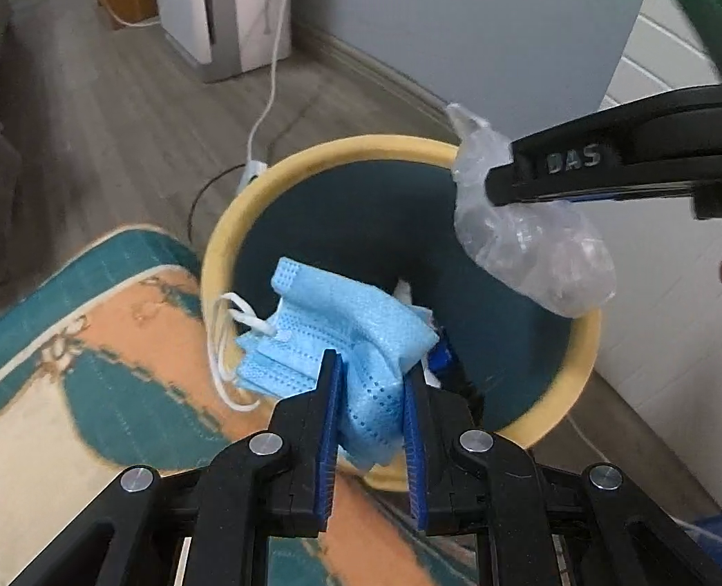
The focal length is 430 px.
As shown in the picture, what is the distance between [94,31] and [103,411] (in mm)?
1503

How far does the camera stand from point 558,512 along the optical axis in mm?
63

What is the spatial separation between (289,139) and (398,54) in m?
0.27

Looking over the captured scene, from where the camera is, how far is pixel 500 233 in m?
0.18

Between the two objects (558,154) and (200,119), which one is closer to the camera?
(558,154)

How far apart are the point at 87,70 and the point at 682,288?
137.4 cm

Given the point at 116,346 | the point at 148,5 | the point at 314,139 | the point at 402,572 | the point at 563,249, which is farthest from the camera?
the point at 148,5

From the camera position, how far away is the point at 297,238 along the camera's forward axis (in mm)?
337

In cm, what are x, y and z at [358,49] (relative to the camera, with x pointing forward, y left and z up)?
(80.0, 0.8, 51.7)

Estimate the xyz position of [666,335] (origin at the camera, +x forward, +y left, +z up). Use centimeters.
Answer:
(38.1, -33.6, -5.4)

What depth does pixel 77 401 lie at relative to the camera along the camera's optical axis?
21.8cm

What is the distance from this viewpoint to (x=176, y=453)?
209 mm

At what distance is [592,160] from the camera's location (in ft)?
0.29

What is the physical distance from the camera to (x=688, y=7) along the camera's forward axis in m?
0.06

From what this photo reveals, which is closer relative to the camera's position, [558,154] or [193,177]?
[558,154]

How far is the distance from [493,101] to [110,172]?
686 millimetres

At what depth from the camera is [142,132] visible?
2.390ft

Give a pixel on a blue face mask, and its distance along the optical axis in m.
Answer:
(331,329), 0.129 m
